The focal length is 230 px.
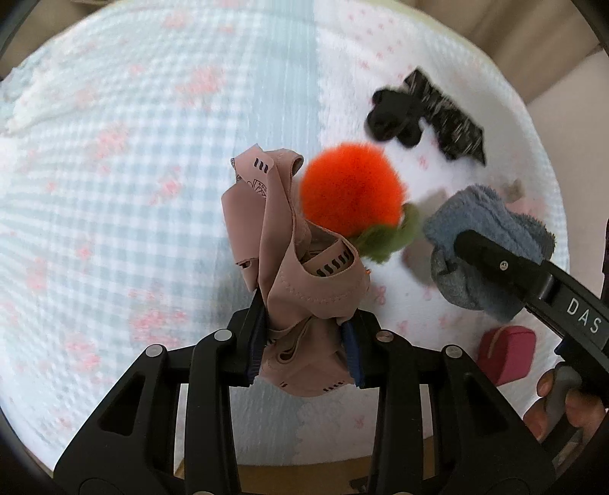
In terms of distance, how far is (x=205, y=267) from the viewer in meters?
0.146

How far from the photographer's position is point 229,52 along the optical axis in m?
0.163

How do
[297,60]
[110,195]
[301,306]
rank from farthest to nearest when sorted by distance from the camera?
[297,60], [110,195], [301,306]

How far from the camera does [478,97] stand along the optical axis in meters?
0.224

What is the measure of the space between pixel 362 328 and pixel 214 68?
225mm

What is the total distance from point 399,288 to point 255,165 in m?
0.140

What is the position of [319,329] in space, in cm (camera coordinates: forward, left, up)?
(9.2, -0.6, -3.9)

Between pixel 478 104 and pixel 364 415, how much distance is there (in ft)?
1.294

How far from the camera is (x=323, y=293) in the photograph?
83 mm

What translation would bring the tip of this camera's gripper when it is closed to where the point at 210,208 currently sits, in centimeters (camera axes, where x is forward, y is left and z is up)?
(2.0, 6.4, 5.3)

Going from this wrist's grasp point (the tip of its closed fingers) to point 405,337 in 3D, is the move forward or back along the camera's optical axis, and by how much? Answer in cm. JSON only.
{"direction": "forward", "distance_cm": 3.9}

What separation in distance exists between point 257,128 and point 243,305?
12.8cm

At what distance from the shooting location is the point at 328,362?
90mm

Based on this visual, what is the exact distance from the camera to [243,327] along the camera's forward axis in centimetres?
8.3

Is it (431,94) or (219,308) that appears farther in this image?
(431,94)

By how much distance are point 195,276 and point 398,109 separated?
0.220 metres

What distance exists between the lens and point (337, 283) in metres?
0.083

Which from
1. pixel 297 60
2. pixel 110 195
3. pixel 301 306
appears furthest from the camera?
pixel 297 60

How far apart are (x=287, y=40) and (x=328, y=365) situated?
26.7cm

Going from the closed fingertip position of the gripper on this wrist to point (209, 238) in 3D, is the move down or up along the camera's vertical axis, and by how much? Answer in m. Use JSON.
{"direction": "up", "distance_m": 0.033}

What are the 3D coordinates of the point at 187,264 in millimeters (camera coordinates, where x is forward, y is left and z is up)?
(144, 80, -19)

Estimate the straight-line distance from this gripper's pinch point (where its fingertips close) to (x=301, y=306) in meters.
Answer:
0.044

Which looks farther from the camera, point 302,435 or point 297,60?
point 297,60

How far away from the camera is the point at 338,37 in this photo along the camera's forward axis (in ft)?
0.611

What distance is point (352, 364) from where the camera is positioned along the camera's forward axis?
73 millimetres

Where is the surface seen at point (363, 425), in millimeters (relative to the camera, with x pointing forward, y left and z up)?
(154, -52, -169)

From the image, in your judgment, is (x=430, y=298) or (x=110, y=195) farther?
(x=430, y=298)
